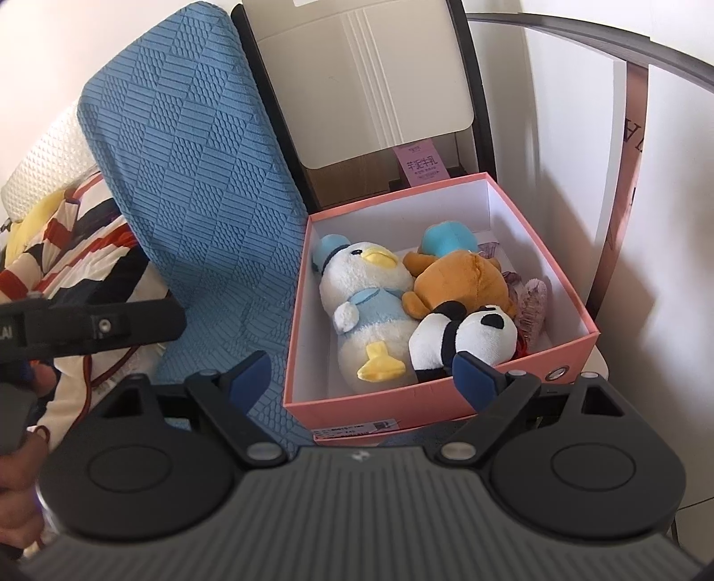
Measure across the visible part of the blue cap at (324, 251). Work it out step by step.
Real size ≈ 5.9 cm
Opposite edges: (312, 265), (341, 235)
Apparent size = √((341 - 312)² + (265 - 235)²) = 42 px
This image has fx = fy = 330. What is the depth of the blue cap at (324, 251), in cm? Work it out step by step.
Distance = focal length × real size / apparent size = 330 × 5.9 / 42 = 46.4 cm
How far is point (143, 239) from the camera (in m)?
0.525
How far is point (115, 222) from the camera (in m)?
0.686
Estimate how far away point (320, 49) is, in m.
0.388
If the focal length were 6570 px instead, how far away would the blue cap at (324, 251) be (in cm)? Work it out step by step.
Distance = focal length × real size / apparent size = 6570 × 5.9 / 42 = 922.9 cm
